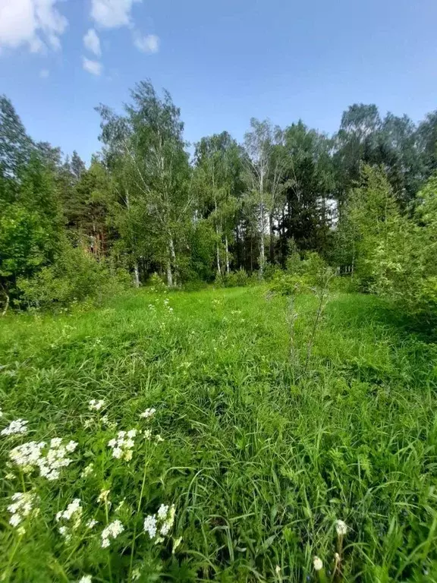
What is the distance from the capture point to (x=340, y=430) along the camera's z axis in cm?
193

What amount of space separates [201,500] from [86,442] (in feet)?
3.36

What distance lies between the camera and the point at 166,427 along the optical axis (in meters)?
2.18

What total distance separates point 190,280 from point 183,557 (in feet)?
54.5

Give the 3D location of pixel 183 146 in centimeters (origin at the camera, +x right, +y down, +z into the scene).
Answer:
(-245, -1005, 1575)

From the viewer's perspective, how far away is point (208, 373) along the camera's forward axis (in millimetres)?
2797

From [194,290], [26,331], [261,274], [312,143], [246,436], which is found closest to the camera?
[246,436]

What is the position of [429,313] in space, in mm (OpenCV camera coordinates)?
(3303, 339, 3555)

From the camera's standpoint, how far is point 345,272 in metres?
15.1

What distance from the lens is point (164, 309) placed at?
6160 mm

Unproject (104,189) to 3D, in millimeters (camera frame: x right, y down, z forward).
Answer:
(-10001, -8938, 19844)

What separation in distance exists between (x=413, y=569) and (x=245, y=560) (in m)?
0.82

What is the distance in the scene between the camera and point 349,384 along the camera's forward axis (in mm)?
2668

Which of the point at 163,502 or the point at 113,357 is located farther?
the point at 113,357

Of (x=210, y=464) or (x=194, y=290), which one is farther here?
(x=194, y=290)

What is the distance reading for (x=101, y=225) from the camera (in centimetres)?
2402

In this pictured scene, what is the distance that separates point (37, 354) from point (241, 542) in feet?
10.5

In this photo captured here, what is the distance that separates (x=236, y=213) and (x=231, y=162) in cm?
506

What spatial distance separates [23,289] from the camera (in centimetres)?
684

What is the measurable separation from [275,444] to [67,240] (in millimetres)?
11384

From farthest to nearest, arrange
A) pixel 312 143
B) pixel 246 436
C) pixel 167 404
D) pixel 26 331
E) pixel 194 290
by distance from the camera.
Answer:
pixel 312 143, pixel 194 290, pixel 26 331, pixel 167 404, pixel 246 436

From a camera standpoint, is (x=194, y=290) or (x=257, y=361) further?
(x=194, y=290)

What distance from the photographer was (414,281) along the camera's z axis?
3.61 metres
